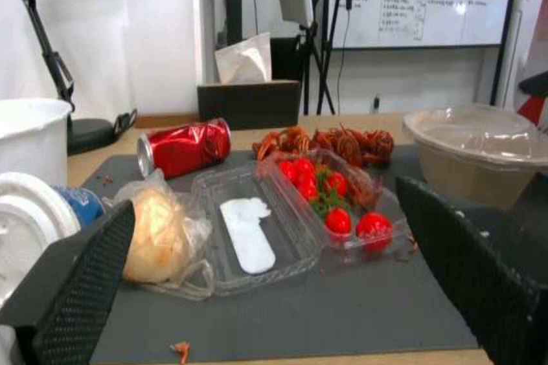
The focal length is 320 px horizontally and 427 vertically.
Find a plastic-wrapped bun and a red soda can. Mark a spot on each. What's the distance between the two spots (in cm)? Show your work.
Plastic-wrapped bun: at (158, 254), depth ≈ 26.9 cm
Red soda can: at (184, 149), depth ≈ 48.3 cm
Gap in the image plane ≈ 7.9 cm
Depth gap = 48.3 - 26.9 = 21.4 cm
Distance = √(gap in the image plane² + depth gap²) = √(7.9² + 21.4²) = 22.8 cm
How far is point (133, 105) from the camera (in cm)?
77.5
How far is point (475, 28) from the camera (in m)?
2.509
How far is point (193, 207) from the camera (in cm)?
31.4
